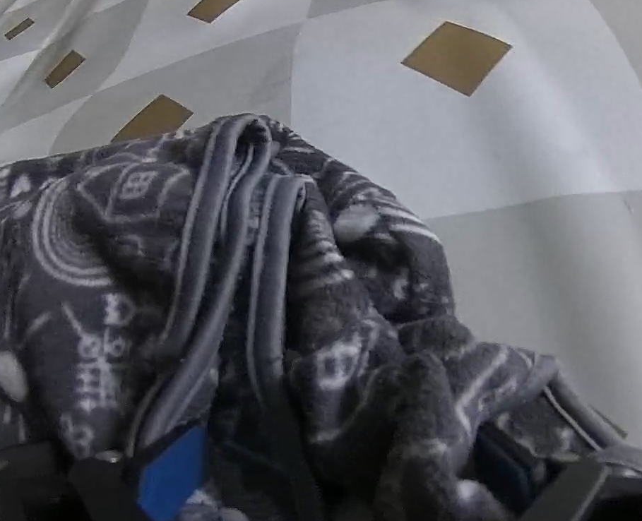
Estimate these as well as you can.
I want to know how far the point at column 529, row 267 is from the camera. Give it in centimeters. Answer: roughly 18.0 cm
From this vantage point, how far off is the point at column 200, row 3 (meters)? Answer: roughly 0.416 m
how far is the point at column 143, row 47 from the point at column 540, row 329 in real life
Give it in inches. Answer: roughly 15.2 in
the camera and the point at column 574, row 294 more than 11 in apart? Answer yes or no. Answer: no
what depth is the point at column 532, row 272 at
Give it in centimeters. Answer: roughly 17.9 cm
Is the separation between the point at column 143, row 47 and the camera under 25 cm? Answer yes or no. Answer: no
